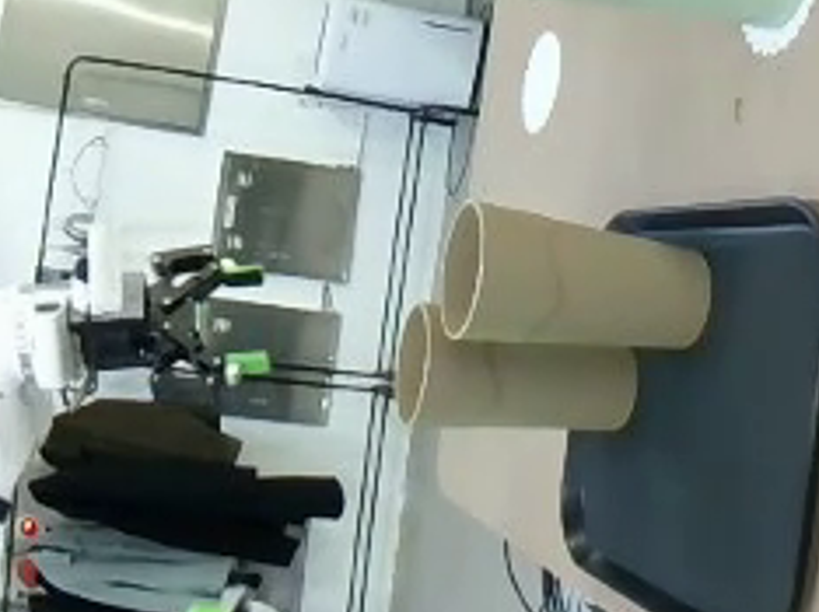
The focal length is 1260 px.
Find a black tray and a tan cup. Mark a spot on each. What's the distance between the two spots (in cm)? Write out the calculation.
Black tray: pixel (687, 508), depth ≈ 78.6 cm
Tan cup: pixel (523, 274), depth ≈ 74.0 cm
Difference in the image plane ≈ 18.2 cm
Depth difference = 78.6 − 74.0 = 4.6 cm
Straight-line distance = √(difference in the image plane² + depth difference²) = √(18.2² + 4.6²) = 18.8 cm
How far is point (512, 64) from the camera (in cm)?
127.1
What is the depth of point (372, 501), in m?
4.700
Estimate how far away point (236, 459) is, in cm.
434.0
